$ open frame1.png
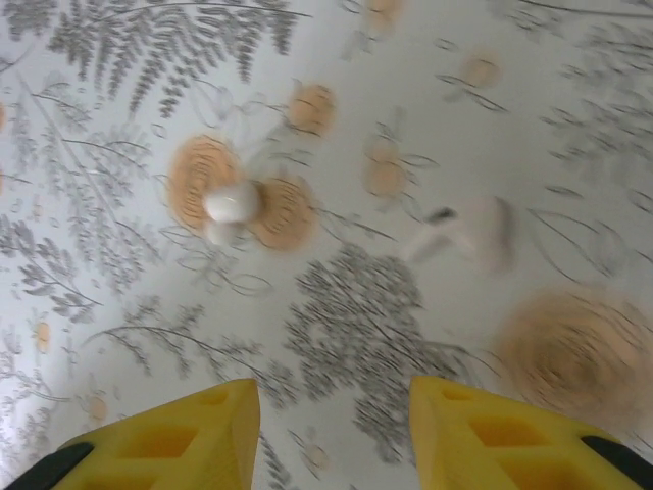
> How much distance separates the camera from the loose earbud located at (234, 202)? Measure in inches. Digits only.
5.7
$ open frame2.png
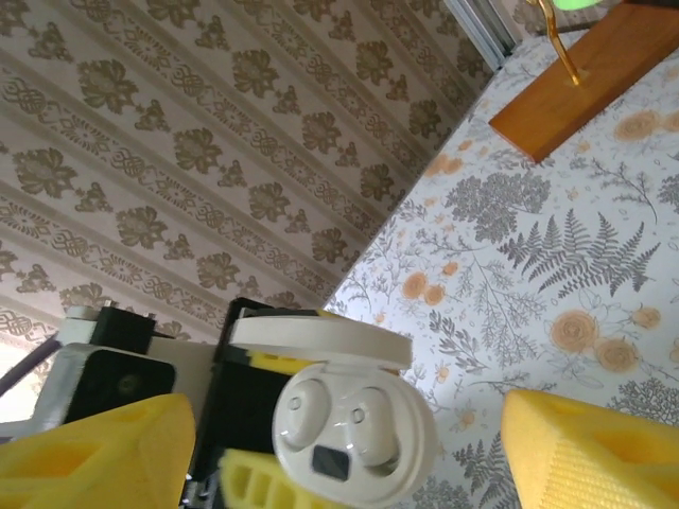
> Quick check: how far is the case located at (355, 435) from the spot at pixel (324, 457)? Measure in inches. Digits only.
0.6
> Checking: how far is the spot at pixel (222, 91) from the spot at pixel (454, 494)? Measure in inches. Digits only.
22.7
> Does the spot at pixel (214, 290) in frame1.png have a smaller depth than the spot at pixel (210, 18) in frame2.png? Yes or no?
Yes
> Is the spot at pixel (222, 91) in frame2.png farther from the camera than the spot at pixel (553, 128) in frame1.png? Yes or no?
Yes
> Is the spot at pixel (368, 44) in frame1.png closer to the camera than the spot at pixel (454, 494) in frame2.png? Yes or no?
Yes
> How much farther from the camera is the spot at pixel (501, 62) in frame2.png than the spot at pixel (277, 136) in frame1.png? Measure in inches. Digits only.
23.1
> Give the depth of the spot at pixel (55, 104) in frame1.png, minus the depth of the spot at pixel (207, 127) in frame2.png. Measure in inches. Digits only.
-15.3
